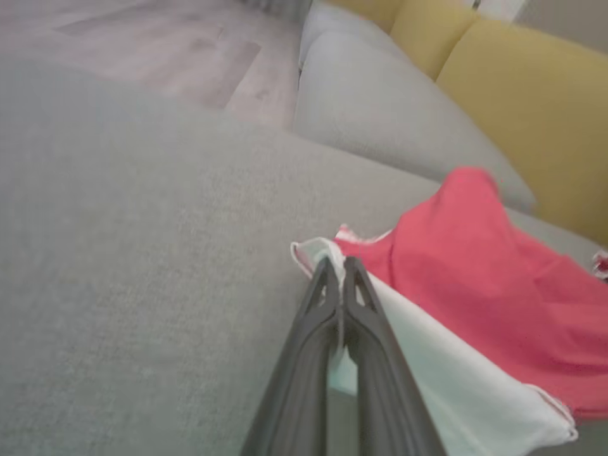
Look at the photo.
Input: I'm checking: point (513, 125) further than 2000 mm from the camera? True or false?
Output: False
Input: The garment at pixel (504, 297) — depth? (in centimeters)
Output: Roughly 18.7 cm
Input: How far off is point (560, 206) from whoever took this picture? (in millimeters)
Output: Roughly 656 mm
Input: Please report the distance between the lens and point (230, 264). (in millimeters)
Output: Roughly 210 mm
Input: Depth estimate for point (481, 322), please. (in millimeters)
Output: Roughly 189 mm
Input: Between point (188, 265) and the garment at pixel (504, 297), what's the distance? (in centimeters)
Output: Roughly 20.5 cm
